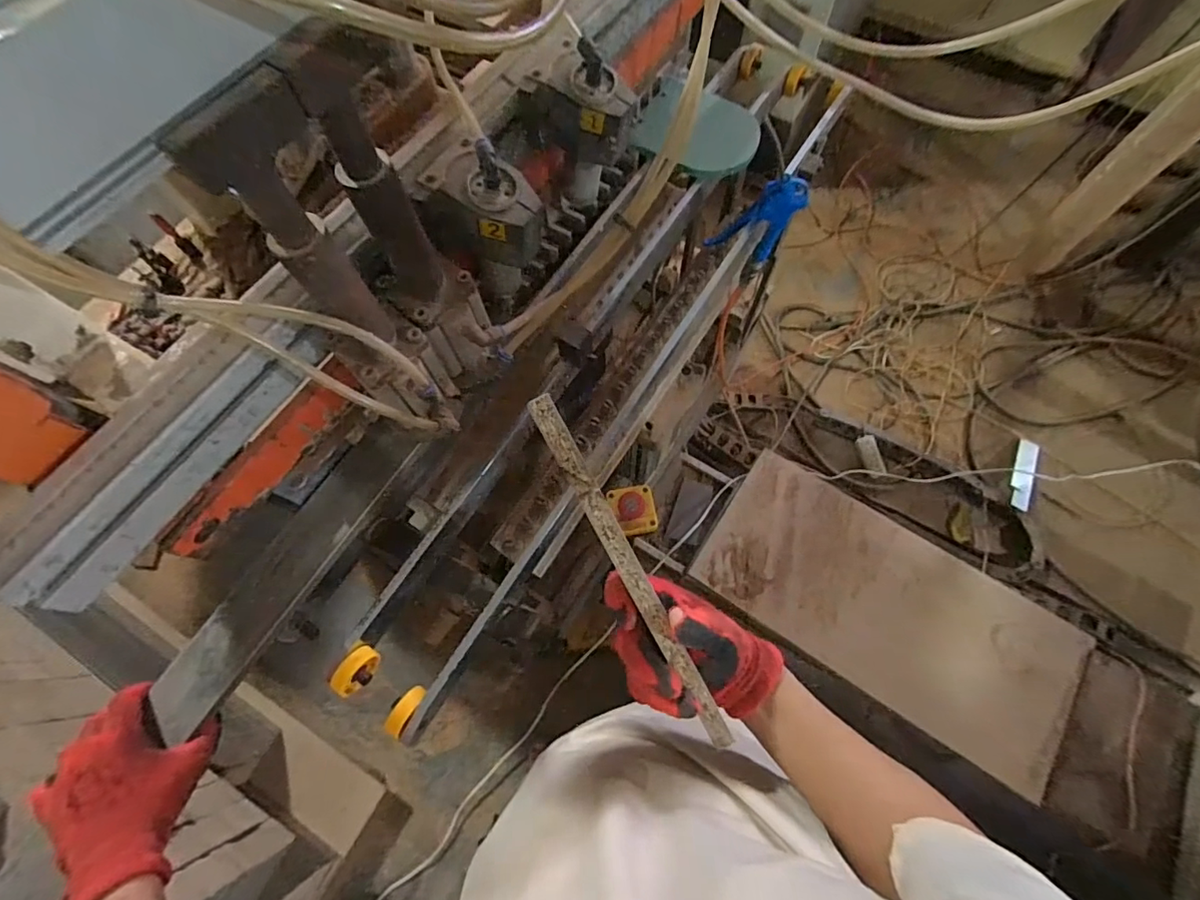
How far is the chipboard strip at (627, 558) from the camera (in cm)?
35.1
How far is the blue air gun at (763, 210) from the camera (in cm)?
70.5
